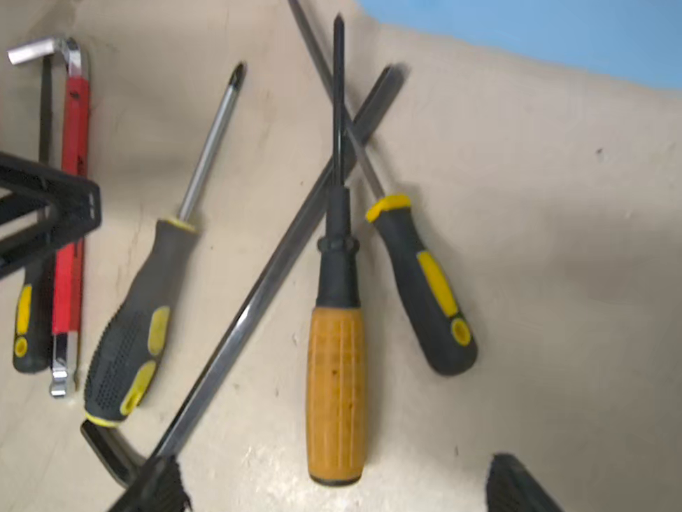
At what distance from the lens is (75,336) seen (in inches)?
9.12

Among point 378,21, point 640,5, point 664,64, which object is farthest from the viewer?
point 378,21

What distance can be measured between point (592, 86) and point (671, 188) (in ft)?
0.135

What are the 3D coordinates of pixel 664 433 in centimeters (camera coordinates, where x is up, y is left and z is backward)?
(-4.9, -9.7, -14.7)

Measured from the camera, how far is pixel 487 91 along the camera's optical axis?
176 mm

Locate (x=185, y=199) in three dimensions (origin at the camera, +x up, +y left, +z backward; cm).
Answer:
(2.4, 7.1, -21.3)

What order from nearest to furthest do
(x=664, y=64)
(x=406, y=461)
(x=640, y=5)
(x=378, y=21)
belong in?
(x=640, y=5)
(x=664, y=64)
(x=406, y=461)
(x=378, y=21)

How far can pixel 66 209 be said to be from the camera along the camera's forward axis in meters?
0.155

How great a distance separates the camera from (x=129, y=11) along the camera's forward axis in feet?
0.823

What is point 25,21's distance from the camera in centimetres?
28.4

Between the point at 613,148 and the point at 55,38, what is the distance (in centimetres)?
28.4

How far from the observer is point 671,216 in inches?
5.98

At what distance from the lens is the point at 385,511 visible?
0.174 m

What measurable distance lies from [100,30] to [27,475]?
8.67 inches

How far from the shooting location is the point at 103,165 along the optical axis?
24.4cm

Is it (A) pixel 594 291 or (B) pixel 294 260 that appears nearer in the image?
(A) pixel 594 291

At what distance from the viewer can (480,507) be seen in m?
0.163

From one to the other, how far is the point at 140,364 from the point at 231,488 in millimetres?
60

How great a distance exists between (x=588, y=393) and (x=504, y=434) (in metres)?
0.029

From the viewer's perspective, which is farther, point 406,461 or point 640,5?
point 406,461

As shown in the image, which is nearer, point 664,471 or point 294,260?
point 664,471

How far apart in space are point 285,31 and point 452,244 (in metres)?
0.121

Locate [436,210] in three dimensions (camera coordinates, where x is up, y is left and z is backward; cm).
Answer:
(1.7, -3.6, -17.9)
